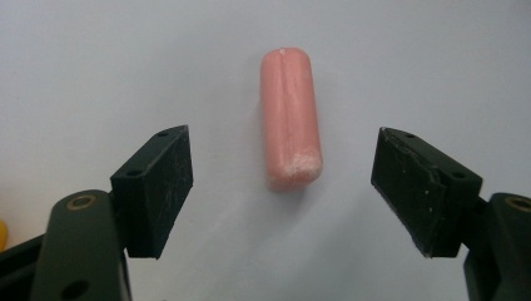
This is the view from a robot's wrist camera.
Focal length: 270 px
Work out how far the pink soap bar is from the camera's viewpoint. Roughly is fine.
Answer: 136 mm.
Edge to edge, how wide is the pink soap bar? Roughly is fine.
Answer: 28 mm.
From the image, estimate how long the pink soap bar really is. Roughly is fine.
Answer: 78 mm.
